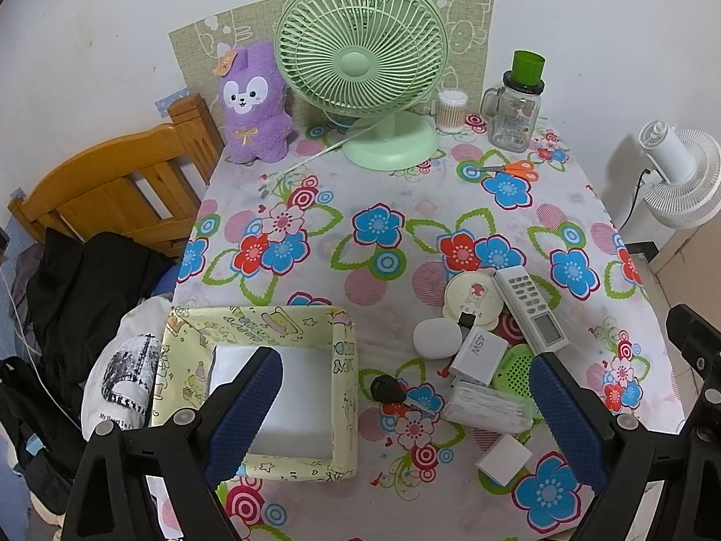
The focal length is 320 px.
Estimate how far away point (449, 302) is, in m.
0.382
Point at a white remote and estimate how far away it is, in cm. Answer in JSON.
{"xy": [529, 307], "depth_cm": 35.7}
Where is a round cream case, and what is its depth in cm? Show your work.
Pixel: (471, 296)
Edge pixels: (445, 289), (503, 306)
Apparent size = √((503 - 445)² + (306 - 289)²) = 60 px
True size ≈ 7.5 cm
Depth = focal length · true size / apparent size = 320 · 7.5 / 60 = 40.0 cm
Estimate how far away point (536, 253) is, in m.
0.428
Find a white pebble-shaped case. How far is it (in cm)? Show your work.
Pixel: (435, 338)
Edge pixels: (413, 338), (462, 338)
Apparent size = 462 - 413 = 49 px
True size ≈ 5.6 cm
Depth = focal length · true size / apparent size = 320 · 5.6 / 49 = 36.6 cm
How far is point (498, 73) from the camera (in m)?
0.555
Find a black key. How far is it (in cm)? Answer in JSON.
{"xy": [387, 389], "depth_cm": 32.9}
